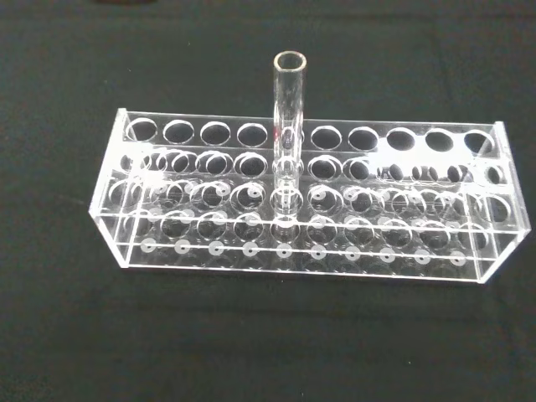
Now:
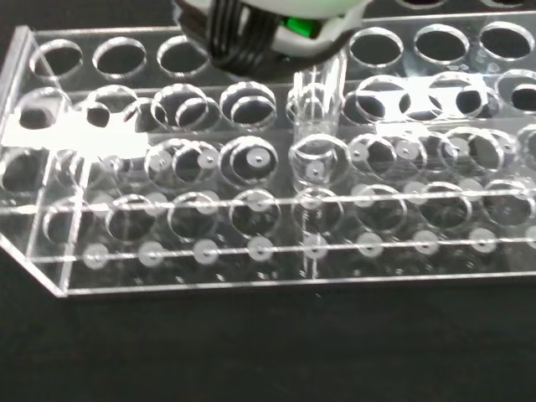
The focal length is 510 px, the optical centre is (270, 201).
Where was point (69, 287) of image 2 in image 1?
[130, 262]
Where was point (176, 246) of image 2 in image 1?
[198, 243]
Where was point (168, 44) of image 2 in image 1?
[207, 126]
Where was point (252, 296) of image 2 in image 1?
[242, 278]
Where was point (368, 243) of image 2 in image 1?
[317, 250]
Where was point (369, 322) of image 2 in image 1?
[312, 298]
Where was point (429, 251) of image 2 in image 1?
[354, 258]
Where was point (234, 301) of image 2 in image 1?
[231, 280]
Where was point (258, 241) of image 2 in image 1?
[249, 244]
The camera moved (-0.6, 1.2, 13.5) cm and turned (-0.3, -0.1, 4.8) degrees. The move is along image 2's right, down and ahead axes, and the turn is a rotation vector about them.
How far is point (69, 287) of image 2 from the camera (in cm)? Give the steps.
In image 1: (130, 262)
Lens distortion: small
Without the rotation = (130, 262) rotated by (0.3, 0.1, -4.8) degrees = (137, 271)
Disparity in x = 137 − 69 = 68 px
Pixels from centre = 137 − 270 = -133 px
Depth = (focal length × move right − pixels from centre × move ahead) / disparity = (510 × (-0.6) − (-133) × 13.5) / 68 = (-306 − (-1795.5)) / 68 = 1489.5 / 68 = 21.9 cm
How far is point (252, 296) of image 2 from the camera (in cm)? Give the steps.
In image 1: (242, 278)
Lens distortion: small
Without the rotation = (242, 278) rotated by (0.3, 0.1, -4.8) degrees = (249, 277)
Disparity in y = 277 − 296 = -19 px
Pixels from centre = 277 − 201 = 76 px
Depth = (focal length × move down − pixels from centre × move ahead) / disparity = (510 × 1.2 − 76 × 13.5) / (-19) = (612 − 1026) / (-19) = -414 / (-19) = 21.8 cm
